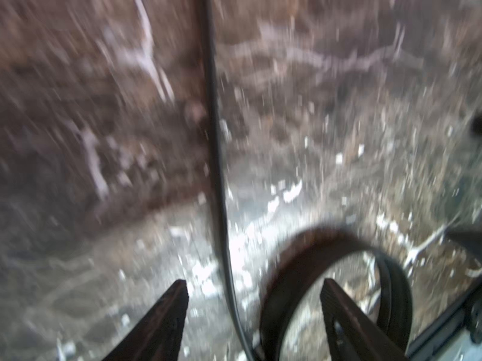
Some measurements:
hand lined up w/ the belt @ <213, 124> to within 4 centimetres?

no

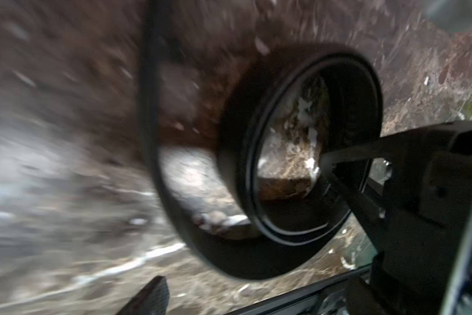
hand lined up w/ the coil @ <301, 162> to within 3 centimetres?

no

